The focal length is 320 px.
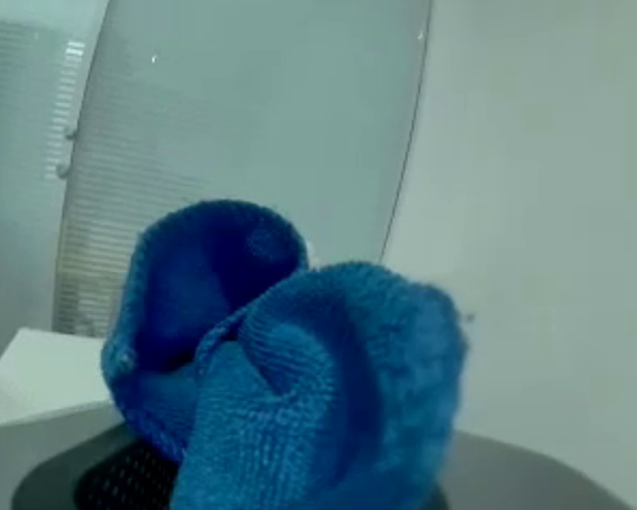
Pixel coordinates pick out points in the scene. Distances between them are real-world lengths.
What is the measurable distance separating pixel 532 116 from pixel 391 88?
1.620ft

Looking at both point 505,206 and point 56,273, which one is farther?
point 505,206

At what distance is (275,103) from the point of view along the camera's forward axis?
0.890 metres

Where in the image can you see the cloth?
(279, 408)

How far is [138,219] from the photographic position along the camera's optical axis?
797mm

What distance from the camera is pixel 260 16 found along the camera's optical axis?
2.632ft

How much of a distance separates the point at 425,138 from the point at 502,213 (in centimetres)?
37.5

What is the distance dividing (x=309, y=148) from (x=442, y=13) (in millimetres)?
815

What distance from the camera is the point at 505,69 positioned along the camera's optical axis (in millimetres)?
1069

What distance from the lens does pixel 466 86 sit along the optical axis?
1.196 metres

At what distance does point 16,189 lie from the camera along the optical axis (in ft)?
2.017

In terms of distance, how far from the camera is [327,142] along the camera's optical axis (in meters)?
0.994

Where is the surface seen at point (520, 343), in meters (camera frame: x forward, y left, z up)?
(0.961, -0.631, -0.277)

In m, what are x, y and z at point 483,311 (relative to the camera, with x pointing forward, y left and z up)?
(1.077, -0.559, -0.193)

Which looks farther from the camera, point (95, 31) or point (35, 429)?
point (95, 31)

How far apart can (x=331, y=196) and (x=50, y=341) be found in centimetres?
86.9

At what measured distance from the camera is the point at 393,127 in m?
1.095

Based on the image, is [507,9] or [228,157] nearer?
[228,157]
